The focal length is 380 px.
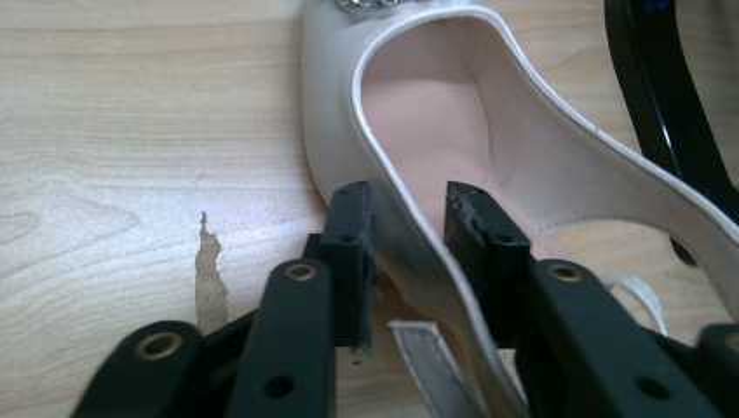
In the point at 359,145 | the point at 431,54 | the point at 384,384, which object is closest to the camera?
the point at 359,145

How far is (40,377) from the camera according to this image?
10.0 cm

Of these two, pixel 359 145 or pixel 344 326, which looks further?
pixel 359 145

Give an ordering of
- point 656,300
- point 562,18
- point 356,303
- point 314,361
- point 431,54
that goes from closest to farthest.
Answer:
point 314,361
point 356,303
point 431,54
point 656,300
point 562,18

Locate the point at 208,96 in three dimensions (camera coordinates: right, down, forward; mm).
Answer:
(-56, -40, 133)

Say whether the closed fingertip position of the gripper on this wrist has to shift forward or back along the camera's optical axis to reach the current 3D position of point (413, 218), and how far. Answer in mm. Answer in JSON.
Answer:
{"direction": "back", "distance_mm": 20}

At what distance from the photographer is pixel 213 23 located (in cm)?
14.0

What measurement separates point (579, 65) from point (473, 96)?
8.9cm

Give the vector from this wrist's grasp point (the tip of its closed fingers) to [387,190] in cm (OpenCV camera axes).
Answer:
(-0.6, -1.1, -1.6)

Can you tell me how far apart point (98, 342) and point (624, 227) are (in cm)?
21.7

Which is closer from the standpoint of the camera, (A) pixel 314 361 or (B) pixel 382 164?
(A) pixel 314 361

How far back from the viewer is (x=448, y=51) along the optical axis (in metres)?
0.152

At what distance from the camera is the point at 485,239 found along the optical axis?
0.081m

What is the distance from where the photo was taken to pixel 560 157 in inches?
4.93

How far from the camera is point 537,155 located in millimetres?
137

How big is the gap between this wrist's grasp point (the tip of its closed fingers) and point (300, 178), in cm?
4.6

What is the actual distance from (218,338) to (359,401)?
0.243ft

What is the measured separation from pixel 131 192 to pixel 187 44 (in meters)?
0.058

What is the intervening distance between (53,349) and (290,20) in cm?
13.6

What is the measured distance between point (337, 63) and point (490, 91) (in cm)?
6.9

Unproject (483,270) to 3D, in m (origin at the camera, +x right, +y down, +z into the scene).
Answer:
(0.025, 0.013, 0.080)

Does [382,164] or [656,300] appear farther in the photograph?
[656,300]

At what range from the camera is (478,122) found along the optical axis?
0.153 meters

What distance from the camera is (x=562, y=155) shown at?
124 millimetres

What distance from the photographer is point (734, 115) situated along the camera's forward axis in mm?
234

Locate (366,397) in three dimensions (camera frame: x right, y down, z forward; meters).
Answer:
(0.000, 0.063, 0.125)

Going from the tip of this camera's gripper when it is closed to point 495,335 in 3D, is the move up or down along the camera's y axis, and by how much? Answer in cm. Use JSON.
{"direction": "down", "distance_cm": 2.2}
